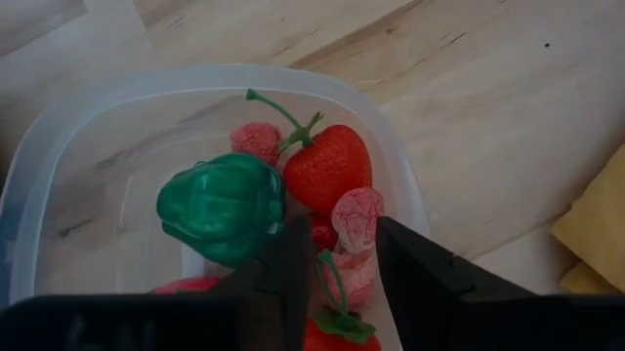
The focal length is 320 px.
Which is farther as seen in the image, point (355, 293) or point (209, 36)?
point (209, 36)

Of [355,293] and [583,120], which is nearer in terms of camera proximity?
[355,293]

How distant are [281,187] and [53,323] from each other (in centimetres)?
9.7

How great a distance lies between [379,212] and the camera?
0.416 feet

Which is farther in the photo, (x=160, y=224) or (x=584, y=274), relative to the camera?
(x=160, y=224)

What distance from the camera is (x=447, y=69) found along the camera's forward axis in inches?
6.74

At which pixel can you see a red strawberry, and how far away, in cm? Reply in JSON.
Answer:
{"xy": [327, 167], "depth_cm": 12.4}

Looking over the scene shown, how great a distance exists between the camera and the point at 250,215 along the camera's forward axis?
0.392 ft

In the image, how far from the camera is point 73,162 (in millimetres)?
185

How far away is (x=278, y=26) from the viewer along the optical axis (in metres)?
0.184

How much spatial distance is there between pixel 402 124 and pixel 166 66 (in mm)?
142

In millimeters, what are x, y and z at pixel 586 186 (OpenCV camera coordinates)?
(136, 4, 156)

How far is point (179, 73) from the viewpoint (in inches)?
7.31

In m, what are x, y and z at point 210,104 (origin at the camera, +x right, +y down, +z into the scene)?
(-0.060, -0.042, 0.182)

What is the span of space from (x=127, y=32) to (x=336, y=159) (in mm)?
164

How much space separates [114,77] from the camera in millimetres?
190

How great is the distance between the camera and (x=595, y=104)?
16.2cm

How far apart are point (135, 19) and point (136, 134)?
0.073 m
